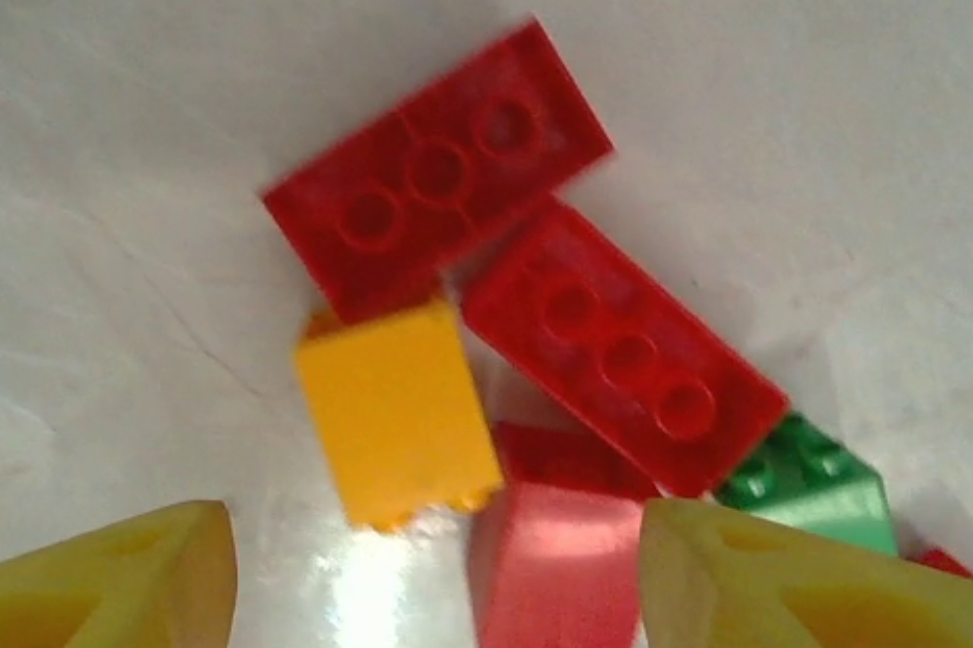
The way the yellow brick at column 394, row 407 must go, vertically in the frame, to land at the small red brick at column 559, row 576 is down.
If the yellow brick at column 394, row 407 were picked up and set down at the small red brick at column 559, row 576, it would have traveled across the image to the right.
